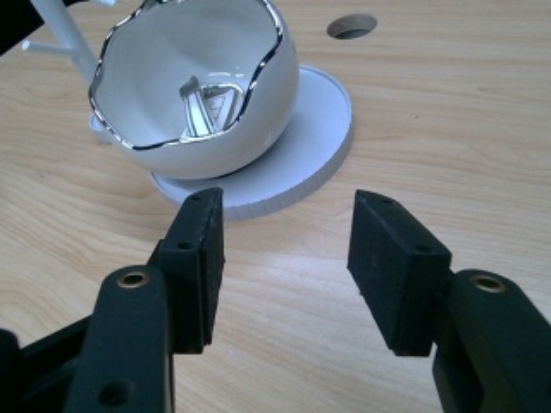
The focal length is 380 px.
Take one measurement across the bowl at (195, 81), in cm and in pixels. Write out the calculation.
Physical size ≈ 13.4 cm
Edge pixels: (90, 89), (295, 89)
Size in pixels = 295 - 90 = 205 px
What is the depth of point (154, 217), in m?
0.281
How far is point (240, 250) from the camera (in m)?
0.243
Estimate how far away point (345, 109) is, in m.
0.281
